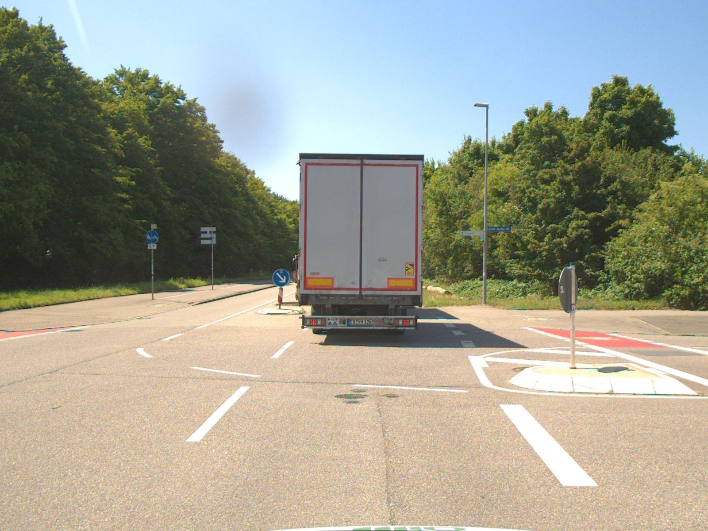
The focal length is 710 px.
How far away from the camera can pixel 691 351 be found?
13067mm

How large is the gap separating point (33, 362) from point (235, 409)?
575 centimetres

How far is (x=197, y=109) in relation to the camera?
71764 millimetres

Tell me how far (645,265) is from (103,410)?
2258cm

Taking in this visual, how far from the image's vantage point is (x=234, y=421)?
286 inches

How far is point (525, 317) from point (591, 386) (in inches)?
556

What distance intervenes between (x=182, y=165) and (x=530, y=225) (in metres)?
43.8

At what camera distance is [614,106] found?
136ft

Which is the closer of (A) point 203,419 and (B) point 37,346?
(A) point 203,419

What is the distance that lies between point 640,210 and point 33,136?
3285cm

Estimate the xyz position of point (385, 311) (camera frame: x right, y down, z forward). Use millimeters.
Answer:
(694, 964, 15619)

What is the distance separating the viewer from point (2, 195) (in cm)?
3589

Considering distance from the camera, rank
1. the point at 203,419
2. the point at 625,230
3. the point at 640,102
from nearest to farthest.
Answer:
the point at 203,419, the point at 625,230, the point at 640,102

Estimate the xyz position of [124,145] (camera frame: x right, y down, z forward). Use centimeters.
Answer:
(-1884, -940, 5908)

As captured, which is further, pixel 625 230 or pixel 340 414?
pixel 625 230

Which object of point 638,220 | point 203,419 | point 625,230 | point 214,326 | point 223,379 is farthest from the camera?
point 625,230

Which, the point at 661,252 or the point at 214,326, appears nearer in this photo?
the point at 214,326

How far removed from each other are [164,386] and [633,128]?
37.4 metres

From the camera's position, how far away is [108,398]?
27.6 feet

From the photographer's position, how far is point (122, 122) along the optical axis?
58606 millimetres

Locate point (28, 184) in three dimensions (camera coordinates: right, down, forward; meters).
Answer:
(-17.55, -4.18, 39.02)

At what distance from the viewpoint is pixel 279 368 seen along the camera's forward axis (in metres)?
11.0

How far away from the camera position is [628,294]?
89.4ft
